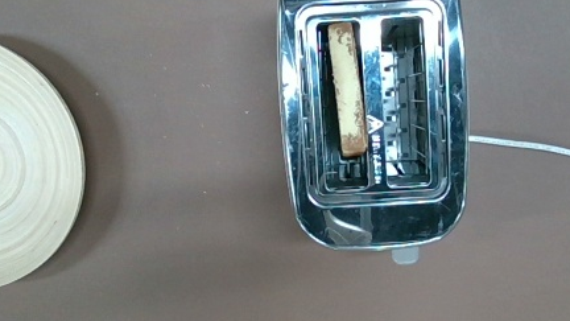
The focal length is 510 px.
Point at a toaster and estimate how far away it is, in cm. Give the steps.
Location: (372, 204)
Endpoints: (280, 108), (467, 93)
Apparent span = sqrt((467 - 280)^2 + (108 - 93)^2) = 188 px
Real span: about 15.5 cm
Distance from the camera = focal length * real span / apparent span = 510 * 15.5 / 188 = 42.0 cm
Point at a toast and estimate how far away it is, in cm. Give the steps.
Location: (348, 87)
Endpoints: (340, 23), (356, 156)
Apparent span = sqrt((356 - 340)^2 + (156 - 23)^2) = 134 px
Real span: about 10.9 cm
Distance from the camera = focal length * real span / apparent span = 510 * 10.9 / 134 = 41.5 cm
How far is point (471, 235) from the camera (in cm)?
61.5
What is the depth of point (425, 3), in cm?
41.1
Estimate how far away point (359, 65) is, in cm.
43.0
